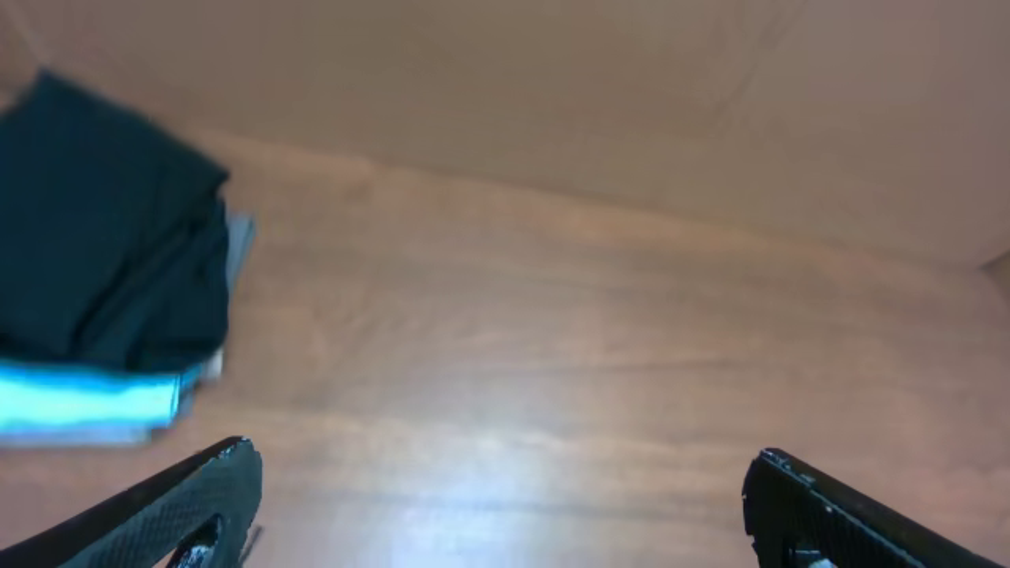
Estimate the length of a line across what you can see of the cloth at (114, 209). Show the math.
True size ≈ 23.3 cm
Edge pixels: (114, 104), (114, 374)
Apparent size = 374 - 104 = 270 px
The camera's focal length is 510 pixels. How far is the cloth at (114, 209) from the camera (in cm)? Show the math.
Distance = focal length × true size / apparent size = 510 × 23.3 / 270 = 44.0 cm
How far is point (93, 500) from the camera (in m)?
0.428
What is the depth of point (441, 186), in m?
0.725
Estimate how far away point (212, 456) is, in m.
0.081
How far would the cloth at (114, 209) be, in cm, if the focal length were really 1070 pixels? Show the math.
Distance = focal length × true size / apparent size = 1070 × 23.3 / 270 = 92.3 cm
